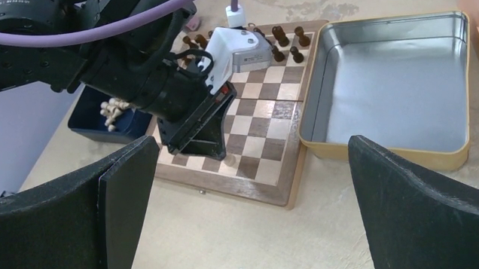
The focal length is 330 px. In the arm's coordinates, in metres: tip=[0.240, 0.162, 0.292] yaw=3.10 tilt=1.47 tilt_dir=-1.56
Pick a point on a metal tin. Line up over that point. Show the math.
Metal tin: at (388, 91)
Going straight down, the gripper lands at: (370, 242)
Error right in the picture ≈ 0.058 m
Error up in the picture ≈ 0.182 m
Picture right, in the arm's axes = (cos(yaw), sin(yaw)) = (cos(3.10), sin(3.10)) = (-0.999, 0.042)
Picture up, in the arm's axes = (-sin(yaw), cos(yaw)) = (-0.042, -0.999)
Move = error right · picture right + error up · picture up = 0.058 · (-0.999, 0.042) + 0.182 · (-0.042, -0.999) = (-0.066, -0.179) m
New position = tip + move = (0.240, 0.162) + (-0.066, -0.179) = (0.174, -0.017) m
Length of the move = √((-0.066)² + (-0.179)²) = 0.191 m
Lined up to begin with (within 0.02 m)? 0.191 ≥ 0.02, so no
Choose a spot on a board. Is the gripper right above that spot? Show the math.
Board: at (261, 178)
Going straight down, the gripper lands at: (370, 242)
Error right in the picture ≈ -0.119 m
Error up in the picture ≈ 0.084 m
Picture right, in the arm's axes = (cos(yaw), sin(yaw)) = (cos(3.10), sin(3.10)) = (-0.999, 0.042)
Picture up, in the arm's axes = (-sin(yaw), cos(yaw)) = (-0.042, -0.999)
Move = error right · picture right + error up · picture up = -0.119 · (-0.999, 0.042) + 0.084 · (-0.042, -0.999) = (0.115, -0.089) m
New position = tip + move = (0.240, 0.162) + (0.115, -0.089) = (0.355, 0.073) m
Length of the move = √(0.115² + (-0.089)²) = 0.145 m
Lined up (within 0.02 m)? 0.145 ≥ 0.02, so no
